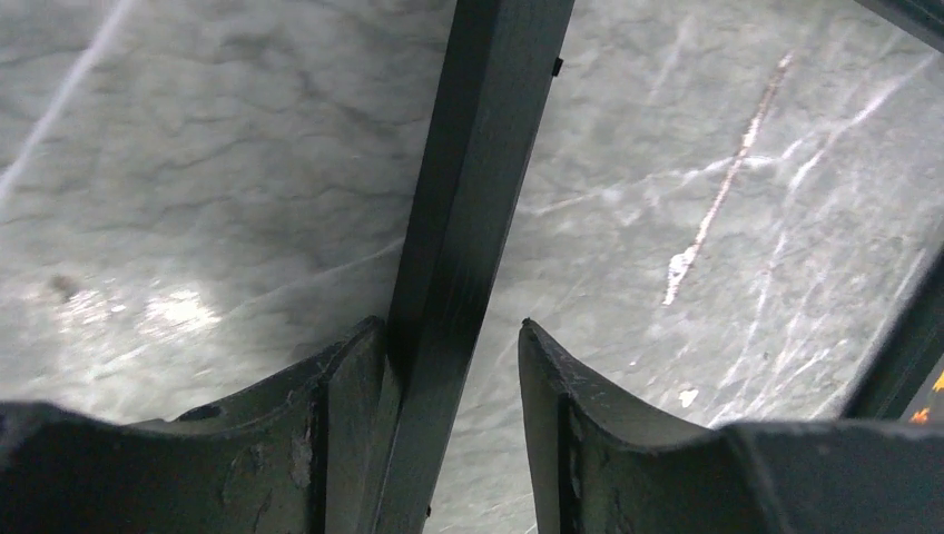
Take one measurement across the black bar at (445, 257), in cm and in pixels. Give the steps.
Real size ≈ 2.9 cm
Edges: (404, 246), (496, 272)
Size in the image = √((496 − 404)² + (272 − 246)²) = 96 px
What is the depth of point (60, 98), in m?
0.100
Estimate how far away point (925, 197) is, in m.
0.251
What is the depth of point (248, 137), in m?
0.117
